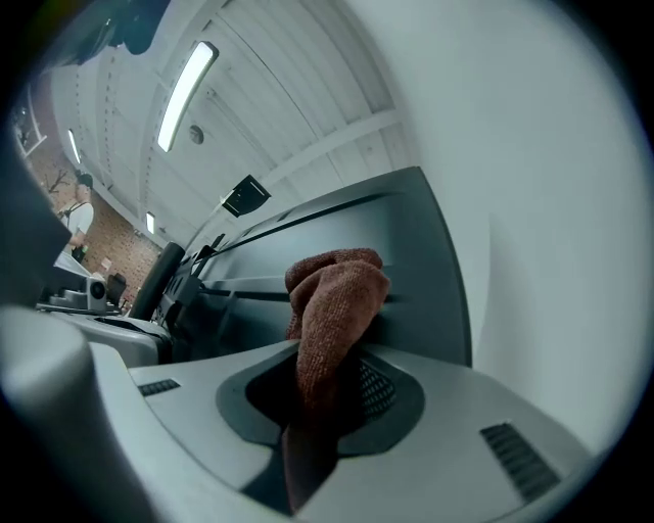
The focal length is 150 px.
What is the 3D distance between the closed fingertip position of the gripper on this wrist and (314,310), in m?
0.03

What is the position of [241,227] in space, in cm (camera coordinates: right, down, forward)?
(-144.9, -58.8, 241.9)

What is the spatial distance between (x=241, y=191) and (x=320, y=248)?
0.50 meters

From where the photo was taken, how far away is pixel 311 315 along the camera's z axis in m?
0.09

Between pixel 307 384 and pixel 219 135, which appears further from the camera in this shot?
pixel 219 135

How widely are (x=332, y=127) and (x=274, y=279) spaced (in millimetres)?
1435

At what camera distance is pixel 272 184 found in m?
1.47

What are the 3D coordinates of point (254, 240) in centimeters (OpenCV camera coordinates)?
(-15.5, -4.6, 31.6)

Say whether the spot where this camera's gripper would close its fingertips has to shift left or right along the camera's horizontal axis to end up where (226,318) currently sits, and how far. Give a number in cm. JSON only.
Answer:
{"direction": "left", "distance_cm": 14.6}

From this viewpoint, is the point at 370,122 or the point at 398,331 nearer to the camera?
the point at 398,331

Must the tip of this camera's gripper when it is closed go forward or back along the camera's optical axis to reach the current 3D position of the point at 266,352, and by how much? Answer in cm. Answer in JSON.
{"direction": "back", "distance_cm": 3.1}

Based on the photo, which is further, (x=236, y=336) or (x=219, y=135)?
(x=219, y=135)

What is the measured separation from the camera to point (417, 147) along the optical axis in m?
0.69

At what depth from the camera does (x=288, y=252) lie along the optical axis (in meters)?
0.22

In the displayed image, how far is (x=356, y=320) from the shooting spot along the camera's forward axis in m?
0.08

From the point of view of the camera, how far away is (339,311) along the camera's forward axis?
0.08 metres

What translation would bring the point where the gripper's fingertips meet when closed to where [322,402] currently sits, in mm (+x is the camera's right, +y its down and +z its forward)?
(5, 27, -37)

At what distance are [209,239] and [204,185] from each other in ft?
5.41

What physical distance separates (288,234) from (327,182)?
1.49m

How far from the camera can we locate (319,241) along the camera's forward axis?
19.5cm

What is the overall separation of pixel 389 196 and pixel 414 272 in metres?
0.12

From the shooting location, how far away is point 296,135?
1.15 meters

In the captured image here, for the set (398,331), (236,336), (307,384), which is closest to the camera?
(307,384)

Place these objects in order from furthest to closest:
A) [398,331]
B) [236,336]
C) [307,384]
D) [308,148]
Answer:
[308,148] > [236,336] > [398,331] > [307,384]

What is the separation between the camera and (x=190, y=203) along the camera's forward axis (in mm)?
2079

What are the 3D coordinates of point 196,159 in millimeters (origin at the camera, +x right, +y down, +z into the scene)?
(-1632, -1284, 1386)

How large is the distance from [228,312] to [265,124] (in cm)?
162.6
